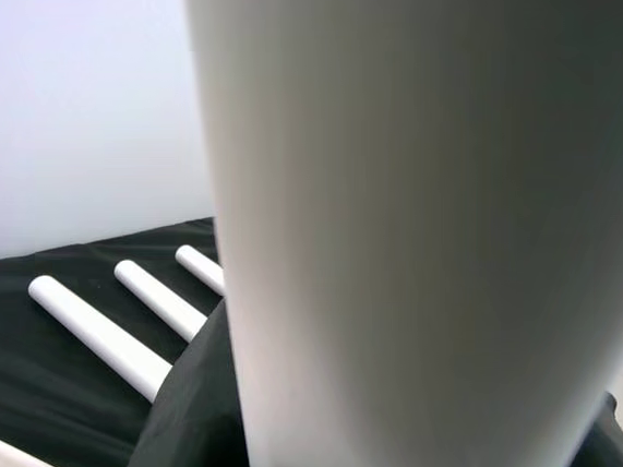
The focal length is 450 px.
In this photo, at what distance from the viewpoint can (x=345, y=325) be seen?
0.056 m

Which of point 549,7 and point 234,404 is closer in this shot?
point 549,7

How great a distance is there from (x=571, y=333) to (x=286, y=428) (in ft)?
0.134

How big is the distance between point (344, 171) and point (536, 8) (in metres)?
0.024

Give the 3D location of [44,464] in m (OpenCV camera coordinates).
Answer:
(-0.176, 0.152, 0.291)

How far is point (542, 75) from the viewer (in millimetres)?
44

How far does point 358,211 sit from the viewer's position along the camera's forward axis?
51mm

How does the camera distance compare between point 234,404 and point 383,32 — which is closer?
point 383,32

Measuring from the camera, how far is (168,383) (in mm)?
77

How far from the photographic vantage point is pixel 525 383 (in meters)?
0.057

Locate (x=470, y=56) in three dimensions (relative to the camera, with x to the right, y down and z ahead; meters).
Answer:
(0.016, -0.018, 0.044)

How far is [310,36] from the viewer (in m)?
0.049

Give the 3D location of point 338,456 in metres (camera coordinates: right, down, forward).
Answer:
(0.004, 0.032, 0.062)

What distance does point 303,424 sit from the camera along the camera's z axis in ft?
0.204

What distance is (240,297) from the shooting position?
0.068m

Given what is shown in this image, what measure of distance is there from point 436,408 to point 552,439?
19mm

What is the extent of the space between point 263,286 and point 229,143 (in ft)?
0.066

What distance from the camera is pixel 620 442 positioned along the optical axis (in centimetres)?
6.4
